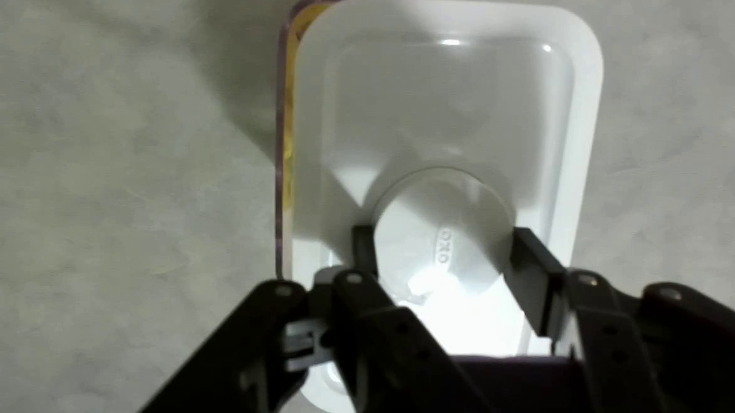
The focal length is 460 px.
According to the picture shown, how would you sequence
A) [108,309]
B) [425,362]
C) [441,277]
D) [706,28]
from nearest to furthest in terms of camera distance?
[425,362]
[441,277]
[706,28]
[108,309]

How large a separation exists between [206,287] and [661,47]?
436 mm

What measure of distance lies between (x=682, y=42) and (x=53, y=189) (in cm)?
52.6

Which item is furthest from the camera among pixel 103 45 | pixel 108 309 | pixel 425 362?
pixel 108 309

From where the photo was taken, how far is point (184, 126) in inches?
14.46

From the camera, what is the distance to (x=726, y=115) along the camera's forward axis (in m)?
0.400

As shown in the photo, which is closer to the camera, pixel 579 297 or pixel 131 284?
pixel 579 297

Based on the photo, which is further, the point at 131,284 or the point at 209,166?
the point at 131,284

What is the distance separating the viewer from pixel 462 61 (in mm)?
151

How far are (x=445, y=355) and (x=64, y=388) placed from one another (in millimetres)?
492

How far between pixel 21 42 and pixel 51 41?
0.84 inches

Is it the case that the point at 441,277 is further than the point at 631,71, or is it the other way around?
the point at 631,71

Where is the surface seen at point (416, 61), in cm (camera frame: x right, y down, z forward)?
(1.6, -4.7, 15.0)

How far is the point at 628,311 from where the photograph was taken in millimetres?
120

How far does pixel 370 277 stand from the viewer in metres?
0.126

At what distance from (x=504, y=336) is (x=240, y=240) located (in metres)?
0.274

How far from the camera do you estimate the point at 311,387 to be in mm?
184

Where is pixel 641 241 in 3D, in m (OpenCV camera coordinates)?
(0.257, 0.033, 0.436)

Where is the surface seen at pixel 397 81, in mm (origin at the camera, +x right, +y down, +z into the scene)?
(10, -41, 151)

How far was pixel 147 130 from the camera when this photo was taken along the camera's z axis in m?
0.366

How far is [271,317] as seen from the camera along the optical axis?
106 mm

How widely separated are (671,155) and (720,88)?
65 mm

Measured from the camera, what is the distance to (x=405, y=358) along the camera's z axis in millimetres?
88
